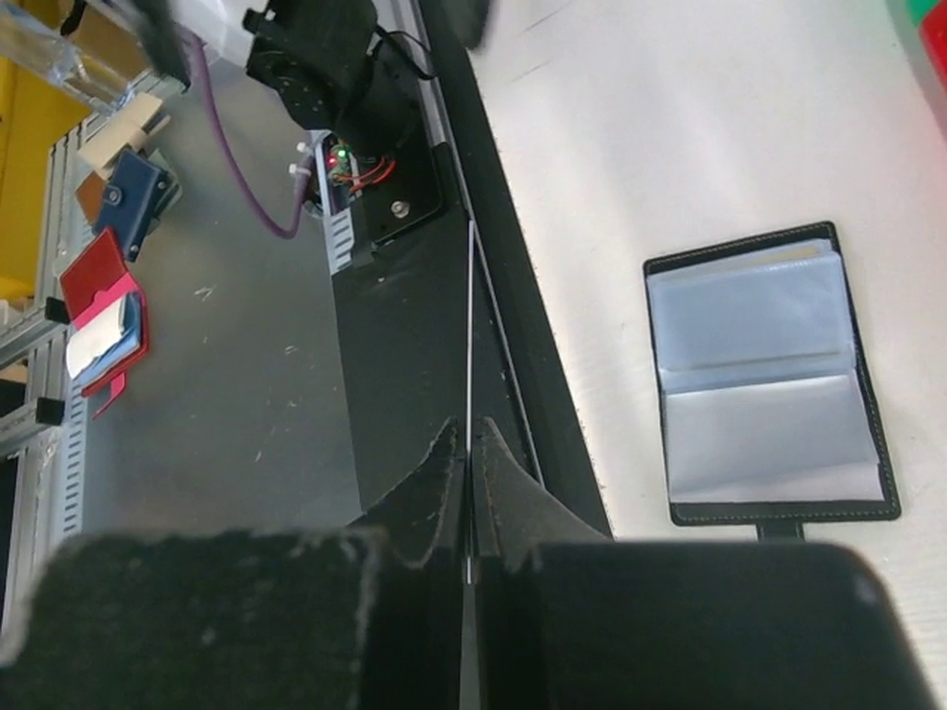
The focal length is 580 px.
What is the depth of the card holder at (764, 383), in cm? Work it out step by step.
Actual size: about 15.6 cm
Edge pixels: (731, 243), (788, 521)
Apparent size = sqrt((788 - 731)^2 + (521 - 243)^2) = 284 px
Depth = focal length * actual size / apparent size = 580 * 15.6 / 284 = 31.9 cm
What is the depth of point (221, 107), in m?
0.624
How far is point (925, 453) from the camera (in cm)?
26.9
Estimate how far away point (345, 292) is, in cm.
46.2
